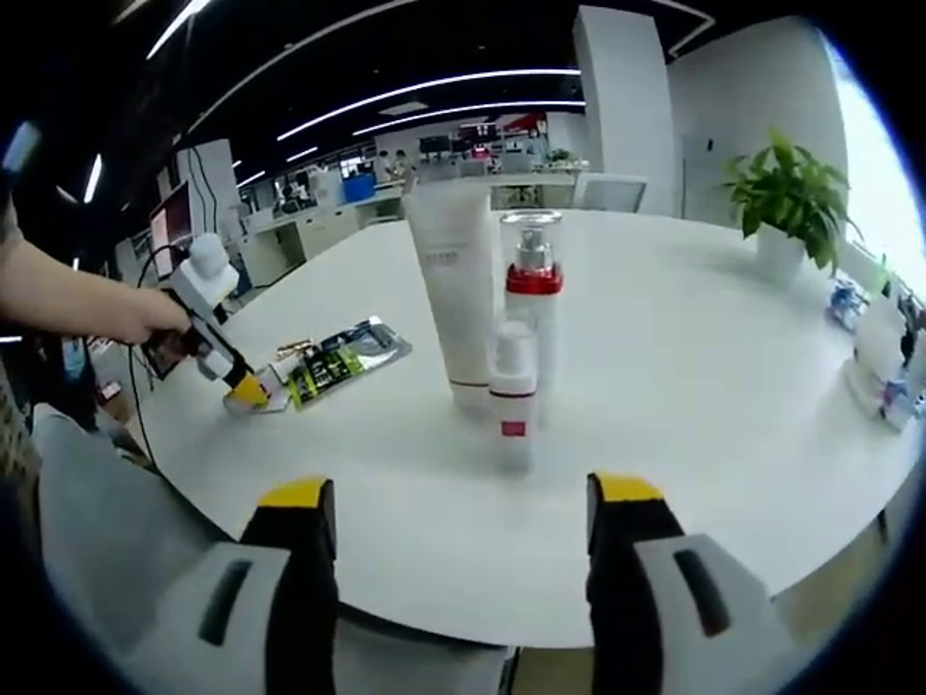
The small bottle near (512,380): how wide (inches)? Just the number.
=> 1.1
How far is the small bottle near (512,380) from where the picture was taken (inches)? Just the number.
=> 6.5
